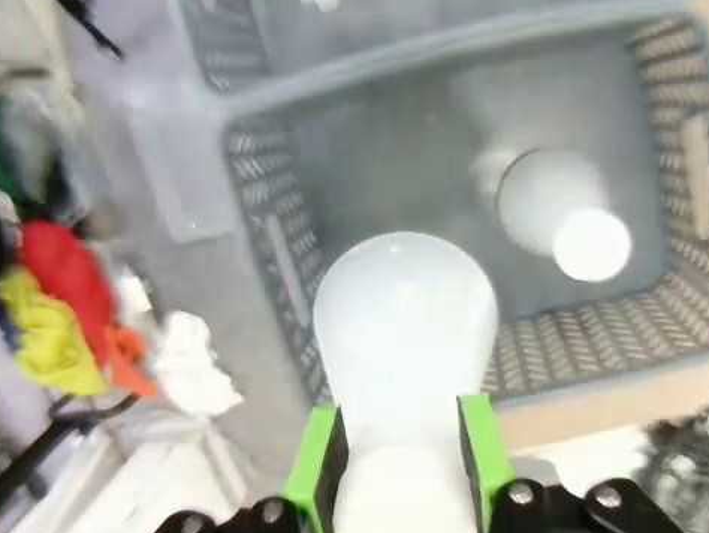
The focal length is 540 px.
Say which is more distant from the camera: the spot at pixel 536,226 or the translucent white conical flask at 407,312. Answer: The spot at pixel 536,226 is the farther one.
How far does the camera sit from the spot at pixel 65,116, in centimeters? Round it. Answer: It's about 134 centimeters away.
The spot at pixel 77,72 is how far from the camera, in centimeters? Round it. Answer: About 136 centimeters from the camera.
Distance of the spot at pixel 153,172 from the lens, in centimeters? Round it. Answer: Somewhere near 139 centimeters.
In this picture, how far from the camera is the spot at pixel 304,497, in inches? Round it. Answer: Around 4 inches.
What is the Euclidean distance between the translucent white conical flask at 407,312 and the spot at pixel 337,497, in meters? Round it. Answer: The distance is about 0.08 meters.
